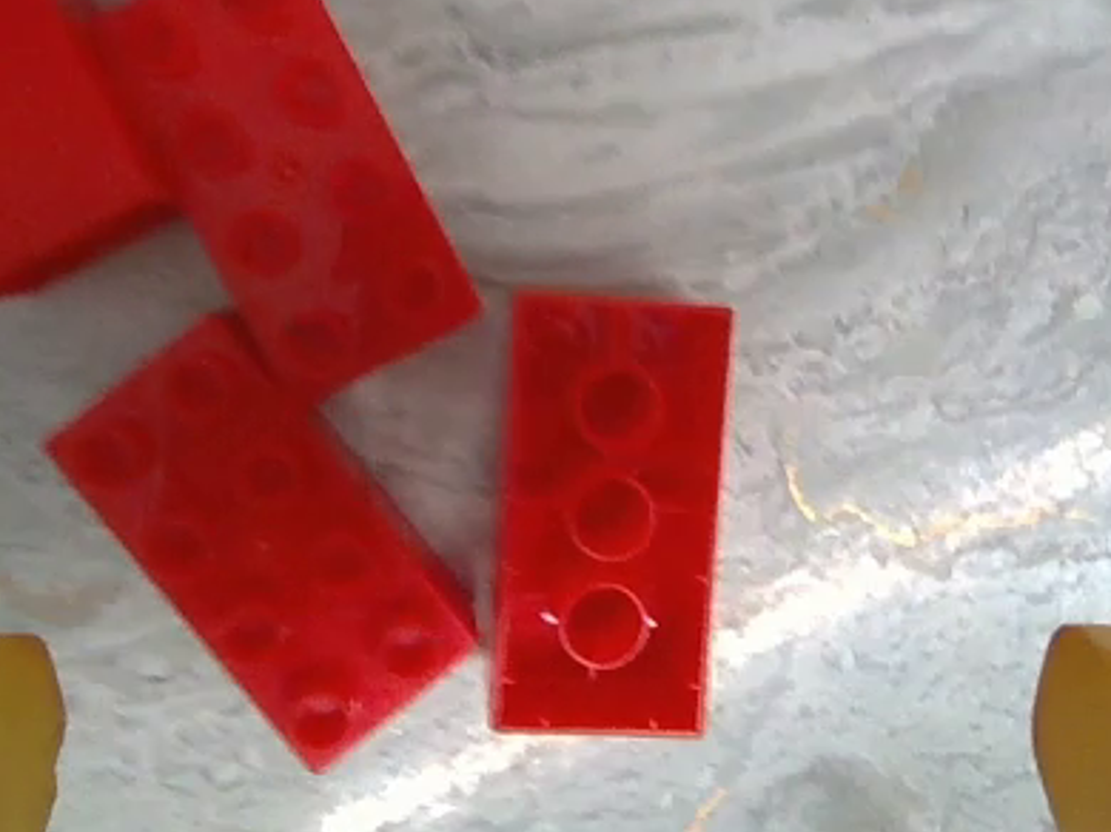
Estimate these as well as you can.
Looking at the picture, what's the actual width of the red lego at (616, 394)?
The red lego at (616, 394): about 3.1 centimeters.
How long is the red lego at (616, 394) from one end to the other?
Roughly 6.3 centimeters.
